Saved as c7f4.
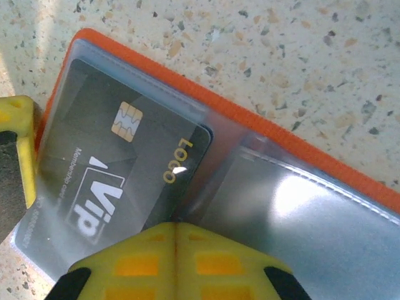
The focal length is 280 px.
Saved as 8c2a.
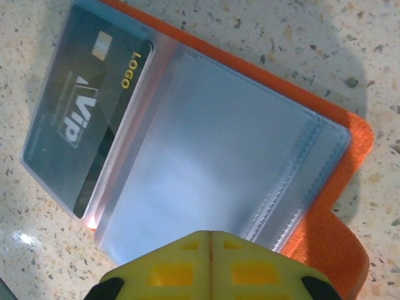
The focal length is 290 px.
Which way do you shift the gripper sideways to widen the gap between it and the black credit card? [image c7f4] right
